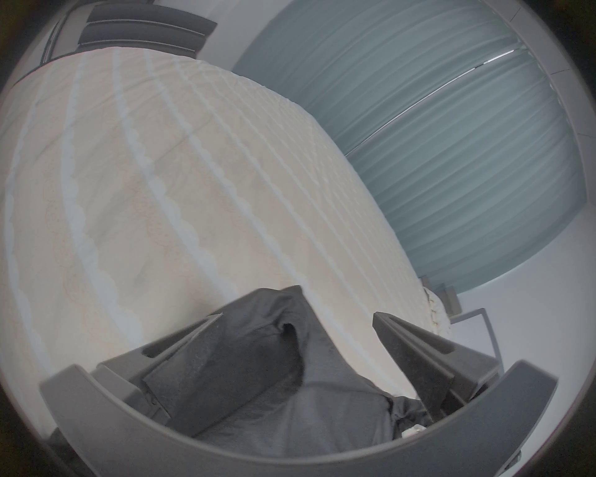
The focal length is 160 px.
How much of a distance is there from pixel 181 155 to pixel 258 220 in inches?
4.65

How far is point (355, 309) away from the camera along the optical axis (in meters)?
0.244

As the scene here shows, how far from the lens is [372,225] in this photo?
56.9 centimetres

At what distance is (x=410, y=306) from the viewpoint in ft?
1.742

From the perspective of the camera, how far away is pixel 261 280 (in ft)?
0.504

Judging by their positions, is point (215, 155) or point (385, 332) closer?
point (385, 332)

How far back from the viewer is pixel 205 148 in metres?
0.173

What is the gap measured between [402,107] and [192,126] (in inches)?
54.86

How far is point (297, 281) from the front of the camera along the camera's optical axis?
185 millimetres

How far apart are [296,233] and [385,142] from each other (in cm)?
126.5

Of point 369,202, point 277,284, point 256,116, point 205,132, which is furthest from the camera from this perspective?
point 369,202

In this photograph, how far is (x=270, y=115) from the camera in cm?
38.9

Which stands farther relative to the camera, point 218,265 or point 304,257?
point 304,257

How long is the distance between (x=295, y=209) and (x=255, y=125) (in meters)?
0.217

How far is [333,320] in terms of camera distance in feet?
0.648

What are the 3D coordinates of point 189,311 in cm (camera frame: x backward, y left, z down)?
(-9.7, 7.8, 5.3)

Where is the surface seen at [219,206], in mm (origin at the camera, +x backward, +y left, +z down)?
(-156, 81, -32)

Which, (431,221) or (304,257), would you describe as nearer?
(304,257)

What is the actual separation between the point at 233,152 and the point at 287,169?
11.5 centimetres

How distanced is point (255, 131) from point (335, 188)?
0.264 metres

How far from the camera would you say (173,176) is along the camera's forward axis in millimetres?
130

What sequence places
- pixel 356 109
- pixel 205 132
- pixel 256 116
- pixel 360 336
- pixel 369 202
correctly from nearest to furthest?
pixel 205 132 → pixel 360 336 → pixel 256 116 → pixel 369 202 → pixel 356 109

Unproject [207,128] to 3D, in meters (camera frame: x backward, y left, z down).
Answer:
(-0.191, 0.134, -0.164)
